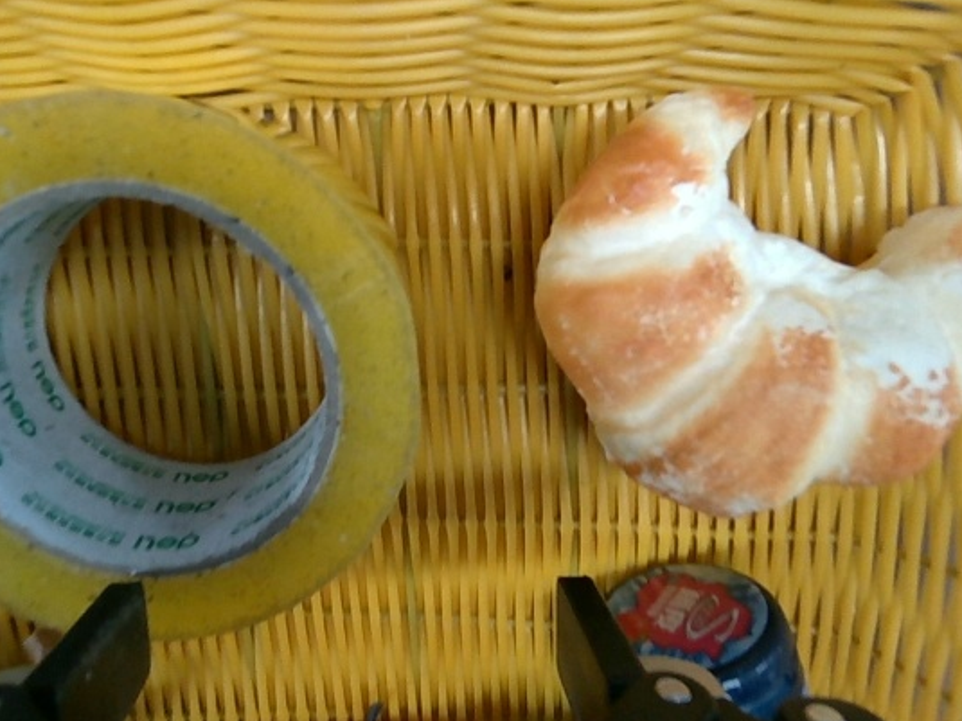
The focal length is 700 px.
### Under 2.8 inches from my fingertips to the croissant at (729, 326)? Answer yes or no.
no

